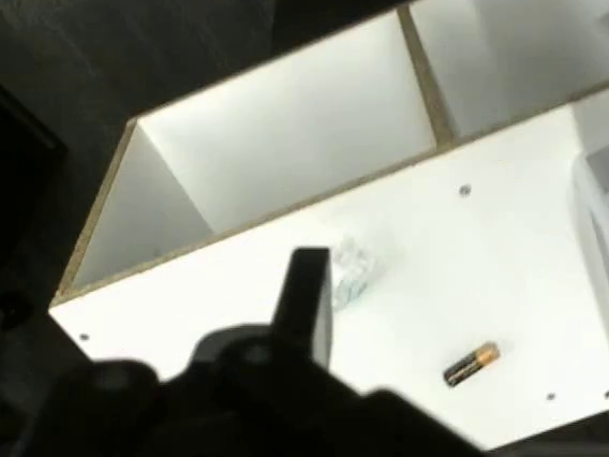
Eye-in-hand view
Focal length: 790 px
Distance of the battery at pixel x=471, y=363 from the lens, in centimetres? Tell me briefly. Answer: The battery at pixel x=471, y=363 is at a depth of 57.7 centimetres.
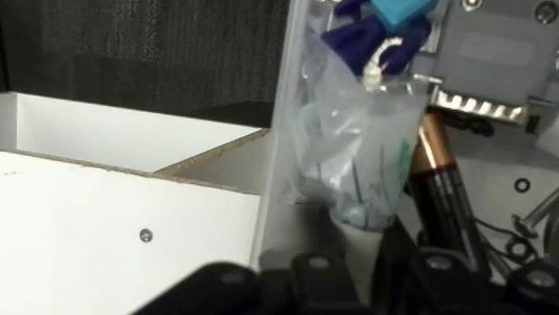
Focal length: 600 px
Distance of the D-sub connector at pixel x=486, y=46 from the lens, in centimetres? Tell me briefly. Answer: The D-sub connector at pixel x=486, y=46 is at a depth of 16.1 centimetres.
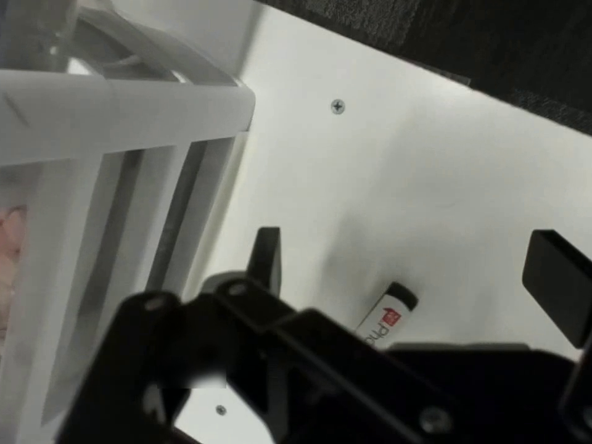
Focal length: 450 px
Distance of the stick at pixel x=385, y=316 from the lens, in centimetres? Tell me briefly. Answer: The stick at pixel x=385, y=316 is at a depth of 25.5 centimetres.
